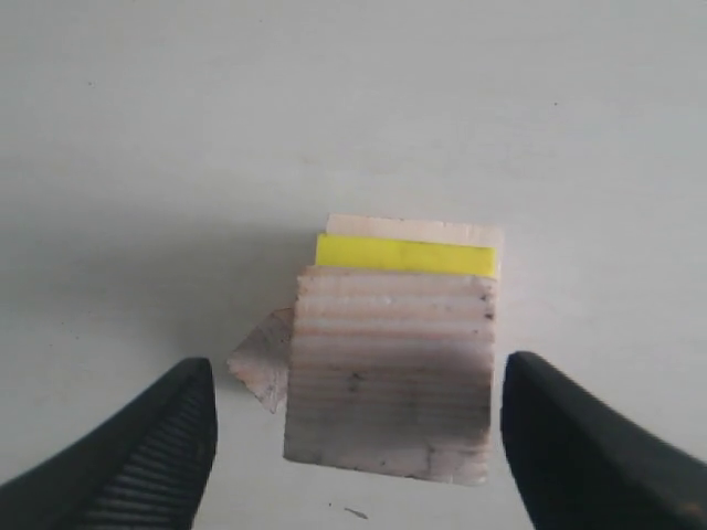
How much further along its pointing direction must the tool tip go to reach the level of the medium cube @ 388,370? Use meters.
0.013 m
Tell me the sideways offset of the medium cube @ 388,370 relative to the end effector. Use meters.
right 0.007 m
